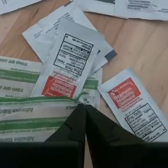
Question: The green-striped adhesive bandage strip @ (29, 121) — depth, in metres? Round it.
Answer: 0.10 m

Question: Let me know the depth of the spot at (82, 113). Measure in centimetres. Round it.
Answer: 9 cm

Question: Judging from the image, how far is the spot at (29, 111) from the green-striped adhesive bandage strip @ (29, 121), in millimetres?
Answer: 7 mm

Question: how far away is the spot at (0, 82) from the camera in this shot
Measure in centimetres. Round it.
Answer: 10 cm

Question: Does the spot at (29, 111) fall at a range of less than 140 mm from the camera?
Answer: yes

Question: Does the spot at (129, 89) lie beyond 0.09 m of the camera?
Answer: yes

